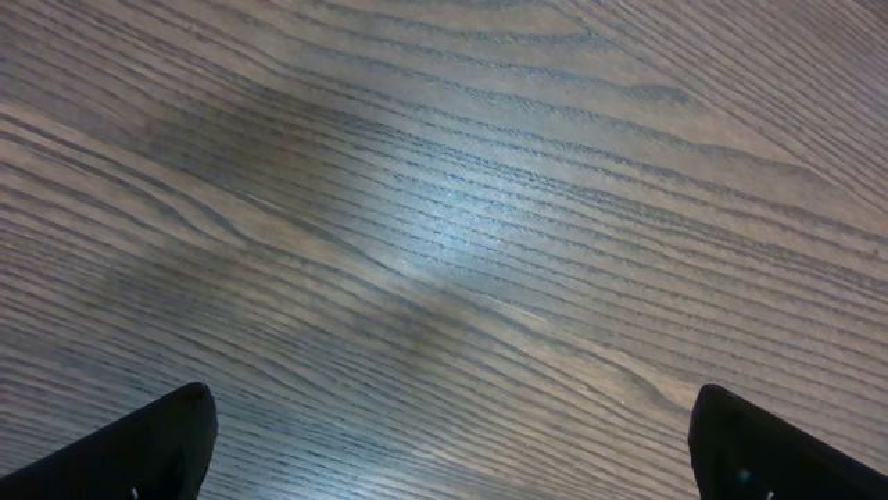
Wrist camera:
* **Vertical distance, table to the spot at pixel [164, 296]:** 0.0 cm
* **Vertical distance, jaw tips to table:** 9.2 cm
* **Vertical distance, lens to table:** 18.3 cm
